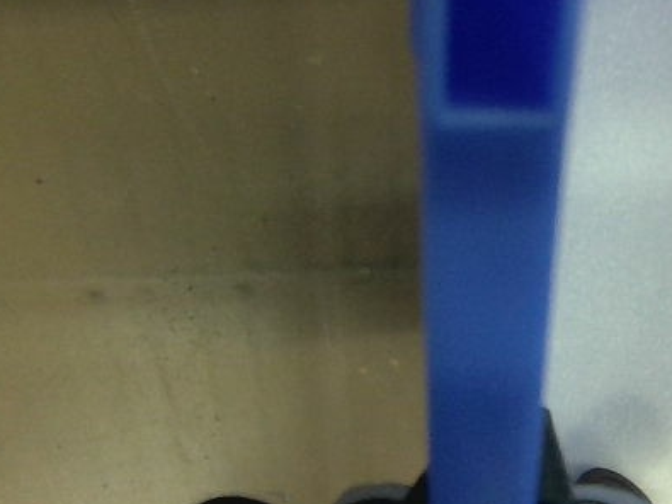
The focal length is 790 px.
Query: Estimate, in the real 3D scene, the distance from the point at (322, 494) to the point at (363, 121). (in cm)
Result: Approximately 19.1 cm.
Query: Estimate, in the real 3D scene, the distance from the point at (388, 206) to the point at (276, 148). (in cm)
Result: Approximately 4.8 cm.
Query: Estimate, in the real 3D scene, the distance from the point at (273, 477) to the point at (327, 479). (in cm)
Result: Approximately 2.5 cm.
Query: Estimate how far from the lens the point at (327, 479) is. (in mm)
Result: I'd say 379 mm.
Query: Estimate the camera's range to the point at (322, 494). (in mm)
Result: It's roughly 385 mm from the lens.
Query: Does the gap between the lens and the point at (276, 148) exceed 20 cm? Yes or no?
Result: yes
